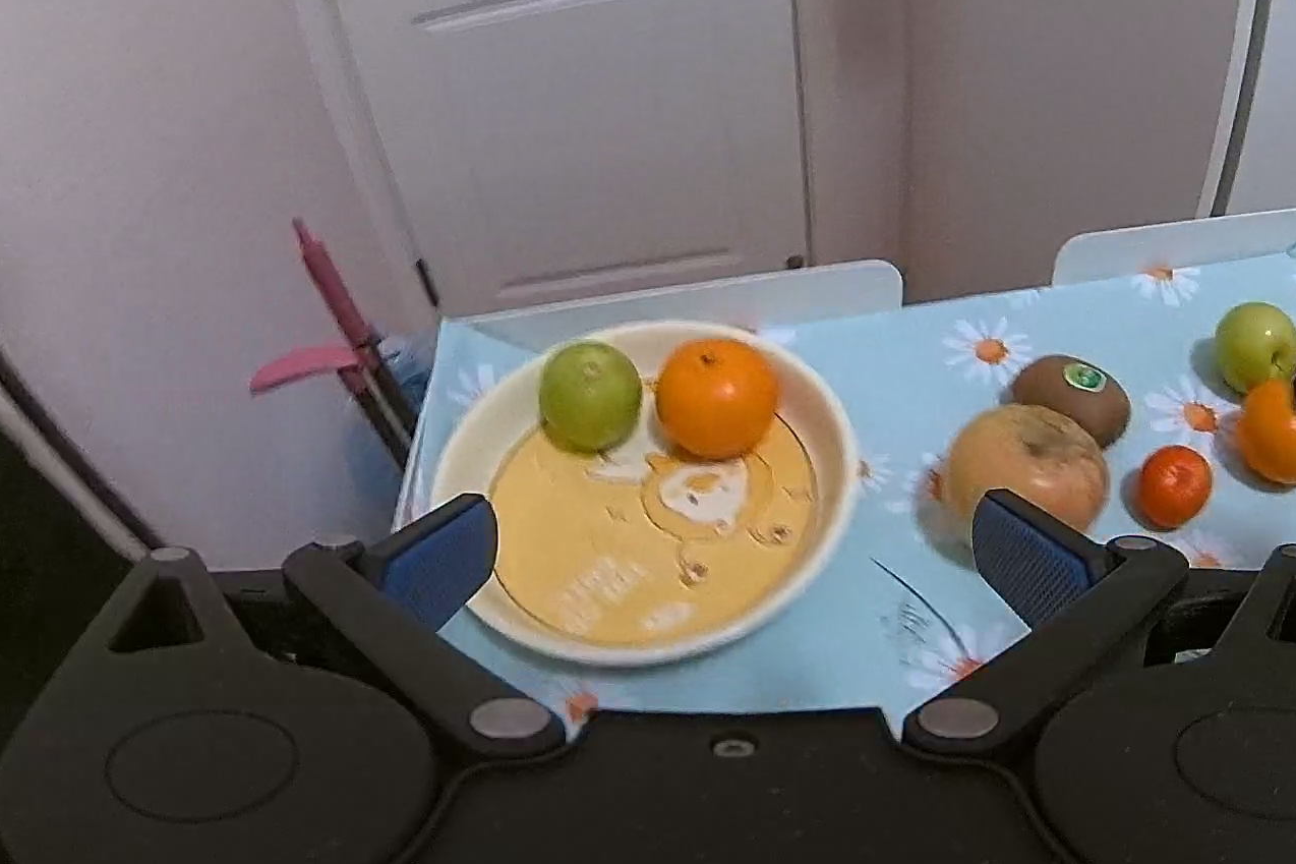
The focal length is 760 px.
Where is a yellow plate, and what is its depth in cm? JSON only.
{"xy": [827, 438], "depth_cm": 36.1}
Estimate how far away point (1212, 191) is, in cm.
52.6
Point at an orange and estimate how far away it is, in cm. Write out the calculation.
Location: (717, 397)
Endpoints: (654, 399), (779, 399)
Span in pixels = 779 - 654 = 125 px
Real span ≈ 6.1 cm
Depth = focal length × real span / span in pixels = 760 × 6.1 / 125 = 37.1 cm
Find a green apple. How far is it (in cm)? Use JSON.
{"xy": [590, 394], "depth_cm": 36.7}
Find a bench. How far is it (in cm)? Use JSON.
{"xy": [949, 326], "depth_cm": 44.8}
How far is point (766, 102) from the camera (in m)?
1.294
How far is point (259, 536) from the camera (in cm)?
82.7
